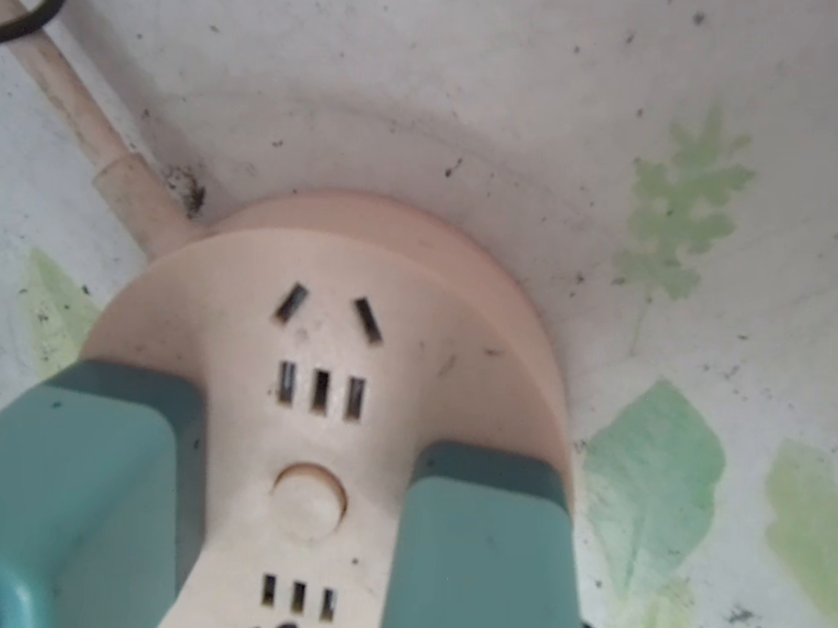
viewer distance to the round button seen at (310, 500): 114 mm.
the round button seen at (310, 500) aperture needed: 14 mm.
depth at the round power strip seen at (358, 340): 107 mm.
